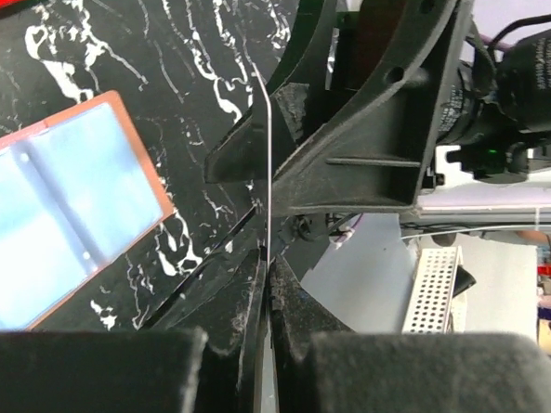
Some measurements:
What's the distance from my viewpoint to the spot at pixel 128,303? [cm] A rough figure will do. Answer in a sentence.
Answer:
The range from the camera to the spot at pixel 128,303 is 30 cm.
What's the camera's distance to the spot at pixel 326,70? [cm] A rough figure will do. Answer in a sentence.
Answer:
In camera coordinates, the spot at pixel 326,70 has a depth of 22 cm.
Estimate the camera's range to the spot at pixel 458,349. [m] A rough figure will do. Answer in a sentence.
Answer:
The spot at pixel 458,349 has a depth from the camera of 0.03 m.
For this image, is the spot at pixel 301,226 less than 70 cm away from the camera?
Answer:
Yes
